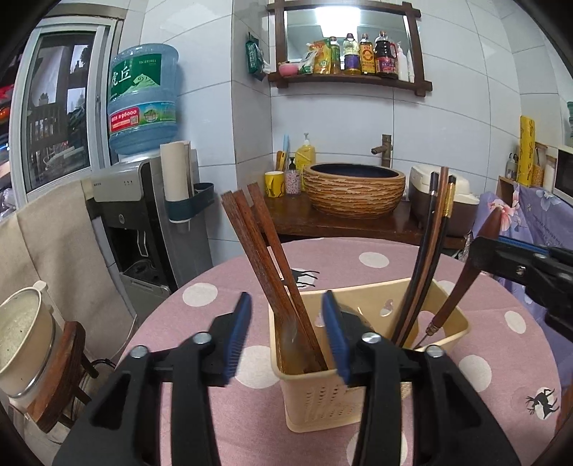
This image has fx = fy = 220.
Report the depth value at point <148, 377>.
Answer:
The camera is 5.3 centimetres from point <148, 377>.
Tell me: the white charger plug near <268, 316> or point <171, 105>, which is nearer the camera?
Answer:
I can't find the white charger plug in this picture.
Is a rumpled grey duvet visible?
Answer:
nope
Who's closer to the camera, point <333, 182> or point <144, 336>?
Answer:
Point <144, 336>.
